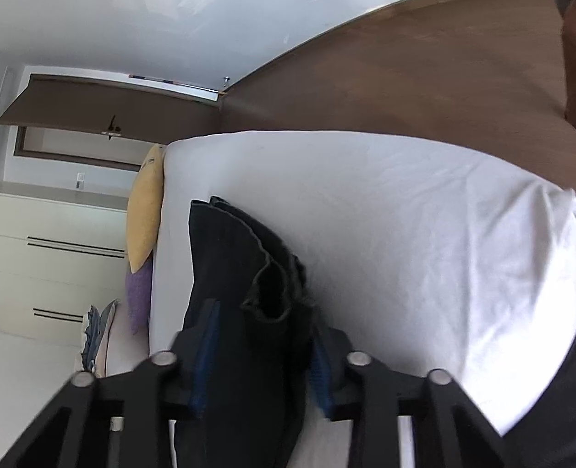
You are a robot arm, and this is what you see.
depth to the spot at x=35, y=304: 6.2 feet
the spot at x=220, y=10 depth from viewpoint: 3.4 feet
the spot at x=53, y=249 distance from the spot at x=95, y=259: 1.5 feet
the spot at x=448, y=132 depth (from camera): 2.1 feet
